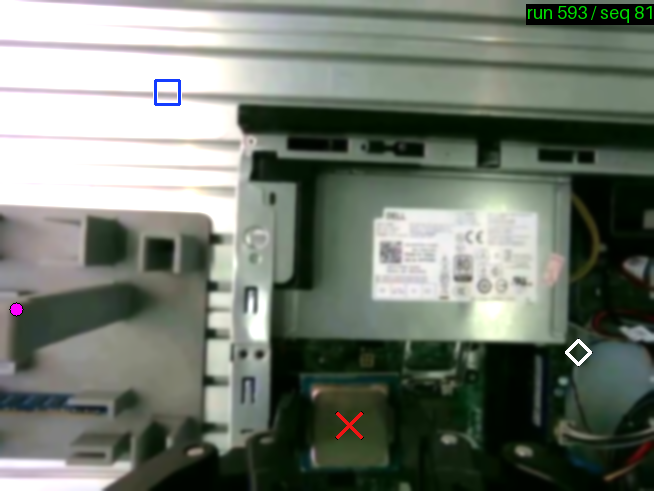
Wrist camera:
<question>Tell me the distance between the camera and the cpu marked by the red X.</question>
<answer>~15.0 centimeters</answer>
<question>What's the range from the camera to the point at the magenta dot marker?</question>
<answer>~19.4 centimeters</answer>
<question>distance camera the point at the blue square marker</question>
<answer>~34.0 centimeters</answer>
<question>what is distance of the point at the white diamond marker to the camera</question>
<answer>~34.1 centimeters</answer>
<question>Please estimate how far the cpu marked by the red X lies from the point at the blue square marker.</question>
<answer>~31.0 centimeters</answer>
